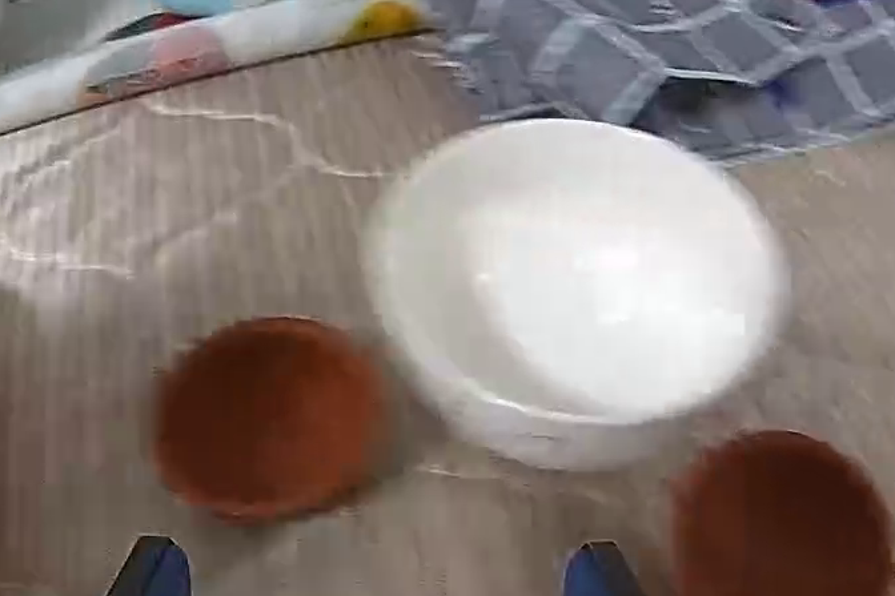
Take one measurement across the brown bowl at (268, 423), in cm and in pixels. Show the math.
Real size ≈ 7.0 cm
Opposite edges: (155, 419), (382, 419)
Size in pixels = 382 − 155 = 227 px
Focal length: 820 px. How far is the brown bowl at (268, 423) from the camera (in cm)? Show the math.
Depth = focal length × real size ÷ size in pixels = 820 × 7.0 ÷ 227 = 25.3 cm
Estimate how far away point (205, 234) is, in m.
0.335
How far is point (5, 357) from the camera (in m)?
0.303
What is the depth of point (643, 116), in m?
0.336
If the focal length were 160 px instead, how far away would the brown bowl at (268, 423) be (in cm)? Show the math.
Depth = focal length × real size ÷ size in pixels = 160 × 7.0 ÷ 227 = 4.9 cm
